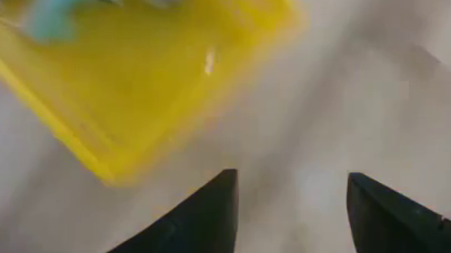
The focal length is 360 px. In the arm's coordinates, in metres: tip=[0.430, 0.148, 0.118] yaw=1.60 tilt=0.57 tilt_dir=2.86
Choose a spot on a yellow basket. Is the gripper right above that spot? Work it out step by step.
Yellow basket: pixel (120, 87)
Going straight down, the gripper lands at: (240, 191)
Gap right in the picture ~ -0.073 m
Gap up in the picture ~ 0.060 m
Picture right, in the arm's axes = (cos(yaw), sin(yaw)) = (cos(1.60), sin(1.60)) = (-0.029, 1.000)
Picture up, in the arm's axes = (-sin(yaw), cos(yaw)) = (-1.000, -0.029)
Move = gap right * picture right + gap up * picture up = -0.073 * (-0.029, 1.000) + 0.060 * (-1.000, -0.029) = (-0.058, -0.075) m
New position = tip + move = (0.430, 0.148) + (-0.058, -0.075) = (0.372, 0.073) m
Length of the move = sqrt((-0.058)**2 + (-0.075)**2) = 0.095 m
Lined up (within 0.02 m)? 0.095 >= 0.02, so no
